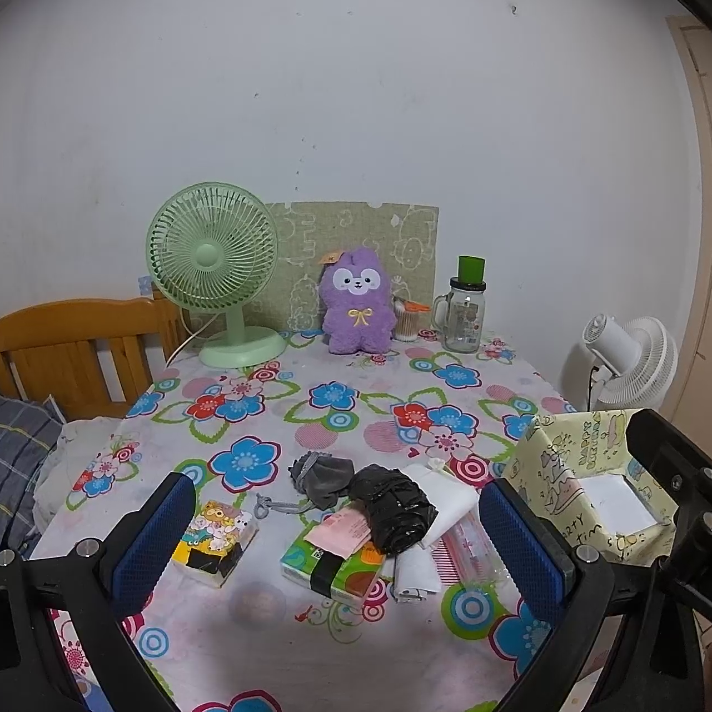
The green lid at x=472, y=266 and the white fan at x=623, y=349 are 47 centimetres apart.
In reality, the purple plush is 12 centimetres wide.
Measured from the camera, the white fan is 61 centimetres away.
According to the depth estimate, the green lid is 58 centimetres from the camera.
